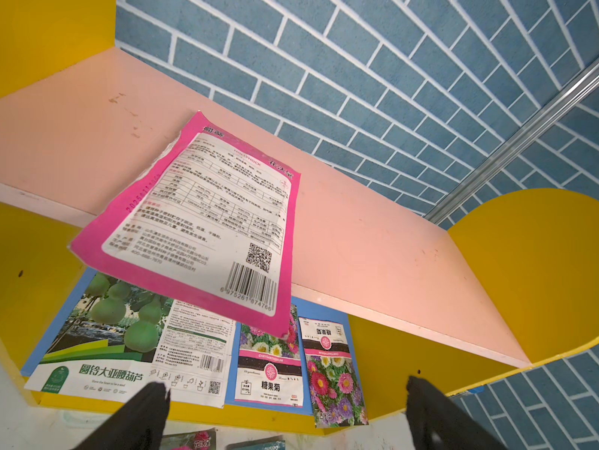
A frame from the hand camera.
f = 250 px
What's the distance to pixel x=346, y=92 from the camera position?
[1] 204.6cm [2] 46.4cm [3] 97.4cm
2
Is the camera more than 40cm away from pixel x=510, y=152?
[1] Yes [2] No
1
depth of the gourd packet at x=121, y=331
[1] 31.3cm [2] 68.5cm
1
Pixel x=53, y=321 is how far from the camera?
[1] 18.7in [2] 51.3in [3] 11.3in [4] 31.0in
3
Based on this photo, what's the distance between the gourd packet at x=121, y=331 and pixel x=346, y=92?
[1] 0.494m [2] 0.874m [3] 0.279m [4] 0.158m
1
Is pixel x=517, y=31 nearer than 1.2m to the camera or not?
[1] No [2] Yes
2
